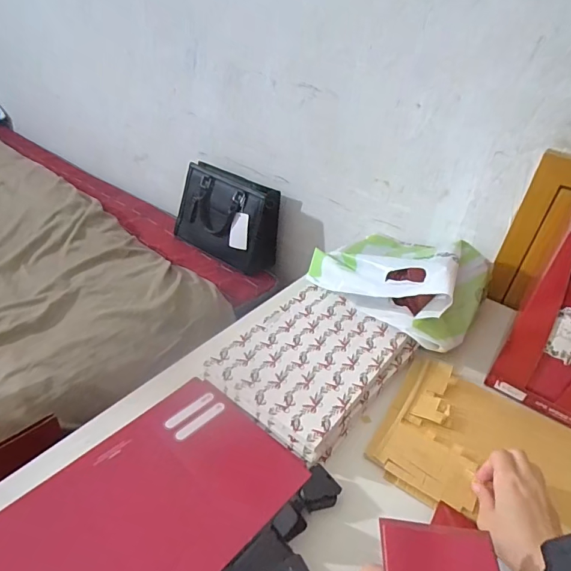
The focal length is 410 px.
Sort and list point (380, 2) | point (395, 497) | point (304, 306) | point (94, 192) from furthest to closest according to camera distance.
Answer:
point (94, 192) → point (380, 2) → point (304, 306) → point (395, 497)

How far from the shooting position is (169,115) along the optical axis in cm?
109.8

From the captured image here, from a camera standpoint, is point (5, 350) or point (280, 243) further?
point (280, 243)

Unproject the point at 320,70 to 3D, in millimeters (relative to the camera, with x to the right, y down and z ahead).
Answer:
(70, -428, 822)

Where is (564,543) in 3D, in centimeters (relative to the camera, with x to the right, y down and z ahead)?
(19.9, 18.4, 29.6)

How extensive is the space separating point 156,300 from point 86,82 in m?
0.896

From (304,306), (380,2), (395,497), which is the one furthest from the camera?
(380,2)

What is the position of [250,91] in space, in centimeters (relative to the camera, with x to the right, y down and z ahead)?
(-7.9, -43.6, 92.7)

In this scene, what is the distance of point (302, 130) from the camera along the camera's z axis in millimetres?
900

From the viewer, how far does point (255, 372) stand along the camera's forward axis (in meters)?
0.511

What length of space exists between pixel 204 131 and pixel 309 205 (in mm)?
350

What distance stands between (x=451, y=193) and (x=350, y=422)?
0.472 m

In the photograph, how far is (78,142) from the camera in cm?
145.2

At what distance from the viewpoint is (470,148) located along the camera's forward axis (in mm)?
705

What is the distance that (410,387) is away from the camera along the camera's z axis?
53.7 centimetres

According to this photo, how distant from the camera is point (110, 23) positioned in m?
1.112

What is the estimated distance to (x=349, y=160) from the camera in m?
0.858

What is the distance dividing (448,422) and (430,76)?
21.95 inches

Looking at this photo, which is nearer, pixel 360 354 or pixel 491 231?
pixel 360 354

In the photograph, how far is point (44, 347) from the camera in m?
0.680

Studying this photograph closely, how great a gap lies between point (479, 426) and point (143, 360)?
53.2cm

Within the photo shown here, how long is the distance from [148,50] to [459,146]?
82.0 centimetres

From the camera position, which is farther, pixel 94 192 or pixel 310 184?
pixel 94 192
